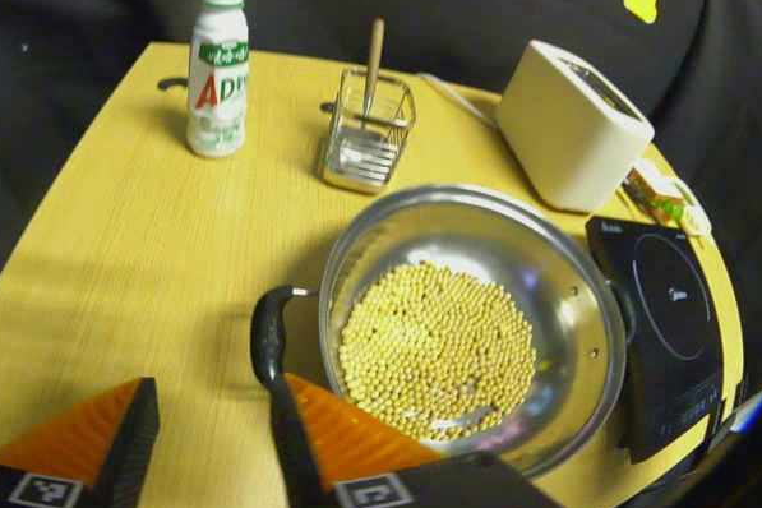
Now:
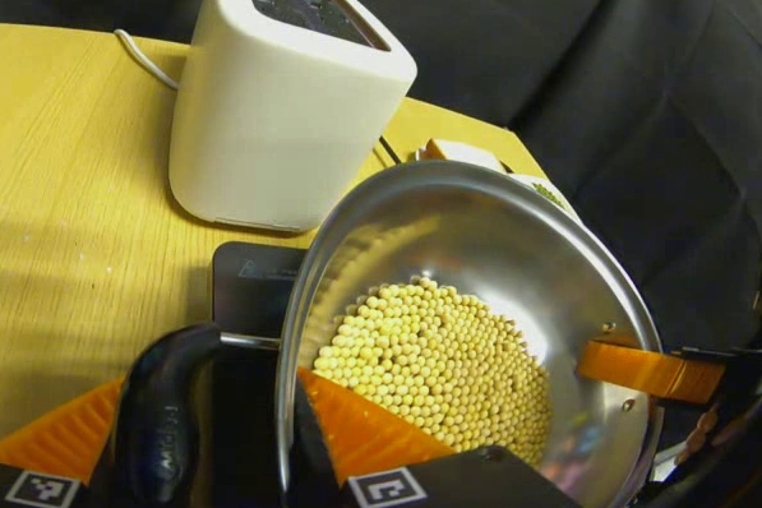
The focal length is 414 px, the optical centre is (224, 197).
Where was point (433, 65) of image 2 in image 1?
hidden
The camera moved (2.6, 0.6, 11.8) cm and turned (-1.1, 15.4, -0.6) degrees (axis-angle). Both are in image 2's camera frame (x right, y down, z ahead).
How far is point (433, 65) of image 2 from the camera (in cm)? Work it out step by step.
In image 1: hidden, so can't triangulate
Estimated depth ≈ 68.9 cm
